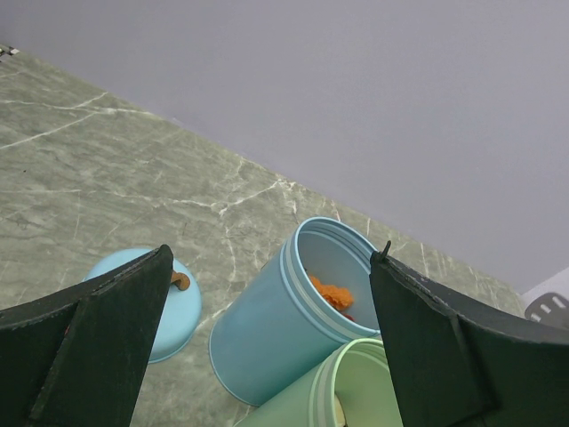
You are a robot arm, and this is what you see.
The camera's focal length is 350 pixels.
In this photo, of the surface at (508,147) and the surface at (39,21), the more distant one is the surface at (508,147).
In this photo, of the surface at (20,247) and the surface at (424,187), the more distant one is the surface at (424,187).
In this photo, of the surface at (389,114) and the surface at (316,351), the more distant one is the surface at (389,114).
